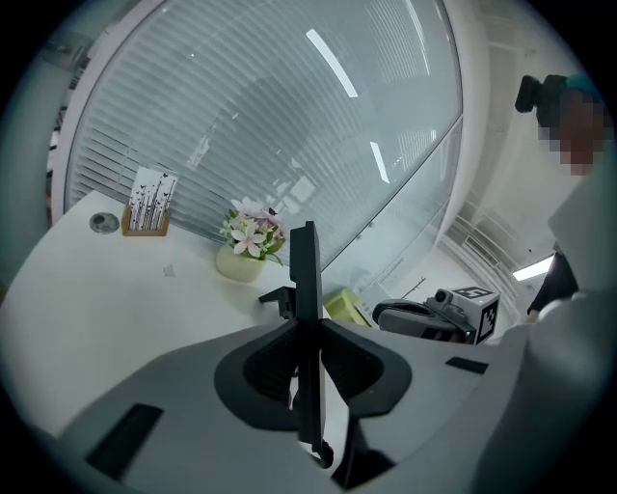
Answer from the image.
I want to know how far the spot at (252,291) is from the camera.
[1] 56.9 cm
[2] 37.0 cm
2
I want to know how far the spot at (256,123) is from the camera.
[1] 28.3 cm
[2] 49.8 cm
1
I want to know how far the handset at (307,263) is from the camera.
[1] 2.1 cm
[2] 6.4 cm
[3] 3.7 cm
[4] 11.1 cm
4
